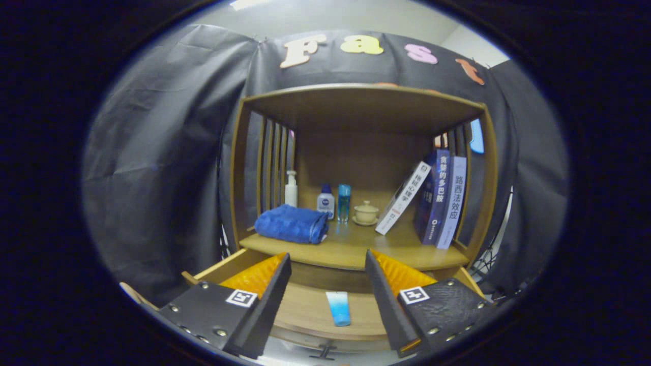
**Question:** What's farther from the viewpoint: the point at (x=335, y=167) or the drawer located at (x=304, y=310)?
**Answer:** the point at (x=335, y=167)

**Question:** Which one is less deep in the scene, the small blue tube located at (x=338, y=308) or the countertop located at (x=351, y=246)?
**Answer:** the small blue tube

**Question:** Estimate the distance from the camera to the folded blue towel located at (x=291, y=223).
**Answer:** 14.6 in

